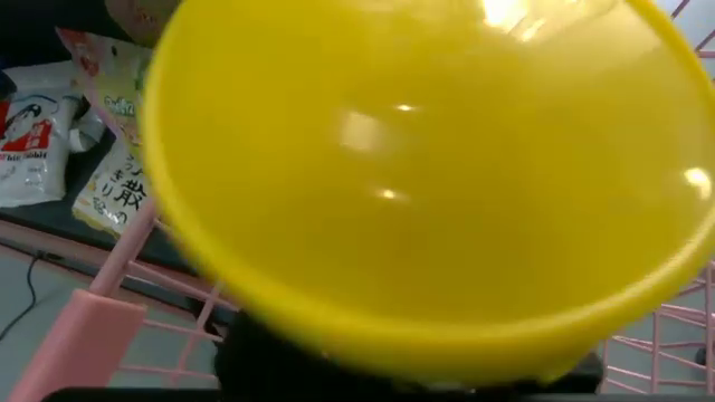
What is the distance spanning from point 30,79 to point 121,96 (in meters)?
0.410

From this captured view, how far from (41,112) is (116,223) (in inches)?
9.58

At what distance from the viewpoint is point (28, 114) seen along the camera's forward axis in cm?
53.5

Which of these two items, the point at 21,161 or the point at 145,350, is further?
the point at 145,350

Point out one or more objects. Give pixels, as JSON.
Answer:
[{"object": "yellow lid", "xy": [423, 190]}]

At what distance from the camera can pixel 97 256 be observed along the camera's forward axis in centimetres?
46.4

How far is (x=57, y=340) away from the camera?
13.9cm

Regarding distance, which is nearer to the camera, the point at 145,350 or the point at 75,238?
the point at 75,238

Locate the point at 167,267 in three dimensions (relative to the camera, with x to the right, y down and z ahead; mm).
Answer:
(-216, 76, 420)

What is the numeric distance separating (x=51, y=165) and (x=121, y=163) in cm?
12.5

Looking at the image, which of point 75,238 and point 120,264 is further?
point 75,238

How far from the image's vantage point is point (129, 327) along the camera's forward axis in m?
0.160

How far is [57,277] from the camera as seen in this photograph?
1045mm

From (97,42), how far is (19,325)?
1.137m

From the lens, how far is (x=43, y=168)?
50.3 cm

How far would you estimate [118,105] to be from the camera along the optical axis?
0.305m

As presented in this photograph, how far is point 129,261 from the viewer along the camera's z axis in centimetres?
15.9

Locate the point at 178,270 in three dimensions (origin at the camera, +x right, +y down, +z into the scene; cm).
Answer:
(-20.0, 7.8, 41.3)
